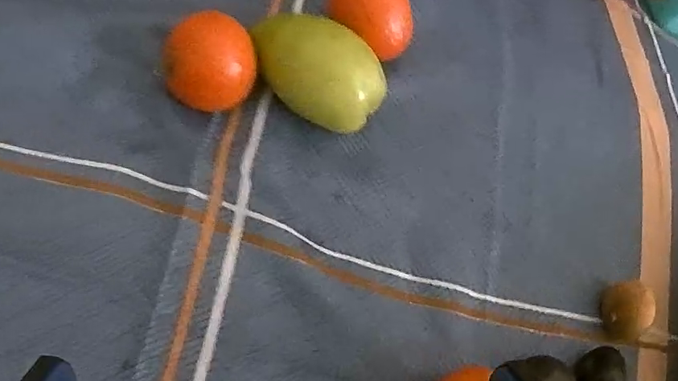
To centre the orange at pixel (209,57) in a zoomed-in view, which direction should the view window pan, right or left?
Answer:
left
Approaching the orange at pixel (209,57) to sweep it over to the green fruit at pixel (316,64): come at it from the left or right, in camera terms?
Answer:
left
